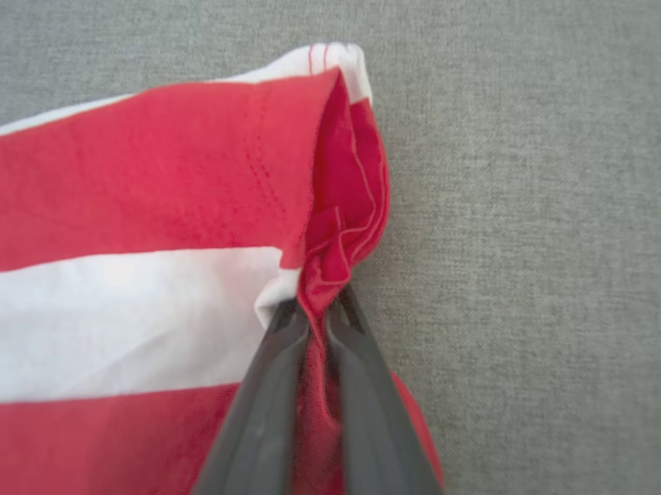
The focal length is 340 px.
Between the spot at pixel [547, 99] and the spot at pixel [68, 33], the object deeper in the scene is the spot at pixel [68, 33].
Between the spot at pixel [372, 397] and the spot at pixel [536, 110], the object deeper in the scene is the spot at pixel [536, 110].
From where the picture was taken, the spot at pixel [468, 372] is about 0.089 meters away.
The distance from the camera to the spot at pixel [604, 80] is 0.102 meters.
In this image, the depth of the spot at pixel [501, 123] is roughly 0.101 meters.
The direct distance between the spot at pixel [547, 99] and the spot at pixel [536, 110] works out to 0.005 meters.
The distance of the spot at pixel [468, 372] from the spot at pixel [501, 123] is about 0.073 meters.
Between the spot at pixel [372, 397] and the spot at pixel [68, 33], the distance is 0.161 meters.
